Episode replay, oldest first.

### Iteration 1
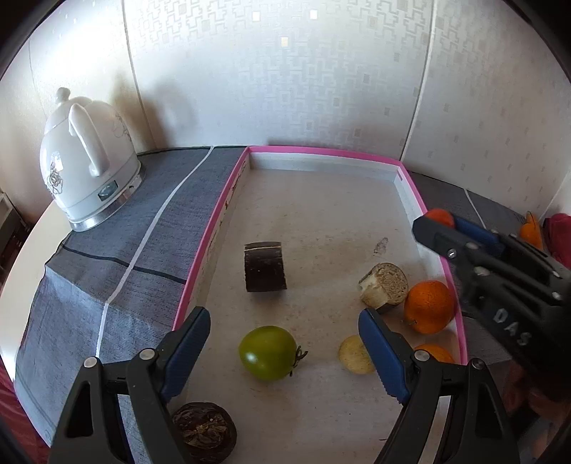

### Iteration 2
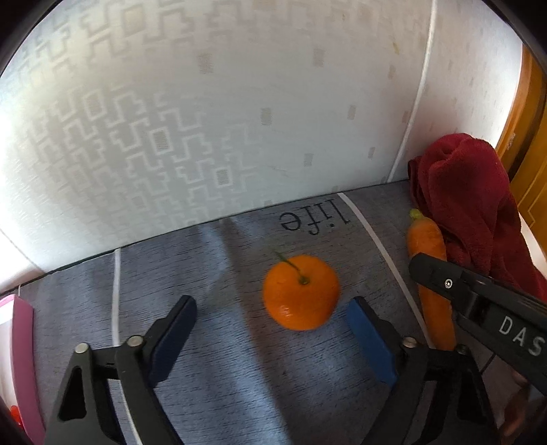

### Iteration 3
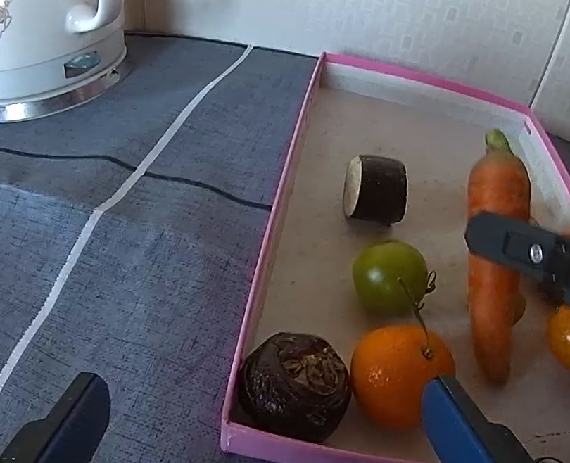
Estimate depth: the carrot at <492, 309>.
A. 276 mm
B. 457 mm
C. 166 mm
C
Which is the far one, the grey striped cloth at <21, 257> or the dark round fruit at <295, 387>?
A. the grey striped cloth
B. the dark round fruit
A
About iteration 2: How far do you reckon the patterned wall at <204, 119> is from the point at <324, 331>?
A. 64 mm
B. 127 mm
B
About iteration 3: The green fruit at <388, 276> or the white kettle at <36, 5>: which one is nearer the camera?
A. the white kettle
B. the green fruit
B
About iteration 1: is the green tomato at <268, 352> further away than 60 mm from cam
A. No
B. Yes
B
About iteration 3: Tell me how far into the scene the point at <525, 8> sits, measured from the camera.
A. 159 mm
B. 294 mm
B
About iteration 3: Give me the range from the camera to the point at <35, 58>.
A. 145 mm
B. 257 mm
B
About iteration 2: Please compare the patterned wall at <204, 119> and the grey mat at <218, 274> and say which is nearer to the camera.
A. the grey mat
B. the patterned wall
B
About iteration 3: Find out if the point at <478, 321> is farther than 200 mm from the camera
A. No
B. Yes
A
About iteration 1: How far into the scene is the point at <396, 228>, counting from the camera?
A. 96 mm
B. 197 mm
B
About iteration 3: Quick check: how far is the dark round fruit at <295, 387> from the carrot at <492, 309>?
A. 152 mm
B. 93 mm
B
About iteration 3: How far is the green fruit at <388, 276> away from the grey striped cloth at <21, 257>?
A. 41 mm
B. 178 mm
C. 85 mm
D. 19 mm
B
